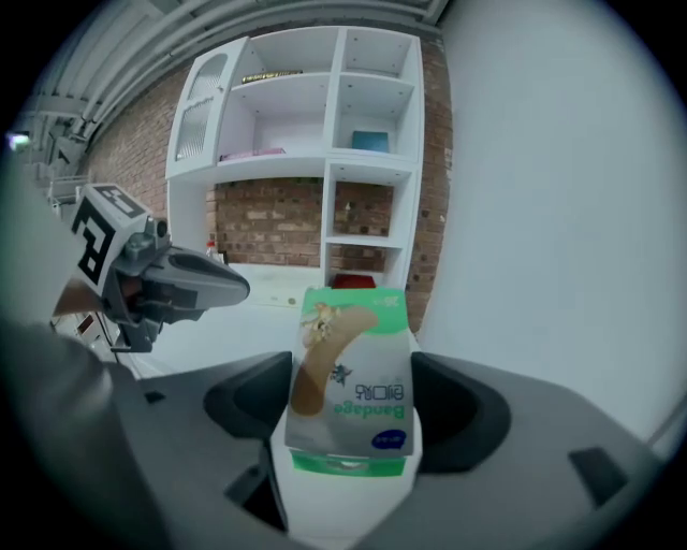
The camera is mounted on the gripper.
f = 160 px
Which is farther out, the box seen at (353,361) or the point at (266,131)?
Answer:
The point at (266,131)
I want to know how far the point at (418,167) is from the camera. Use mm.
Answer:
About 435 mm
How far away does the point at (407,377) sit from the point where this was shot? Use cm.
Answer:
About 7.4 cm
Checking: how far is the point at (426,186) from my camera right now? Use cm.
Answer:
About 72.5 cm
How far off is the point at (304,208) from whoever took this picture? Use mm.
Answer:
About 761 mm
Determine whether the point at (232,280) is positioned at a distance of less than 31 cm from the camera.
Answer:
Yes
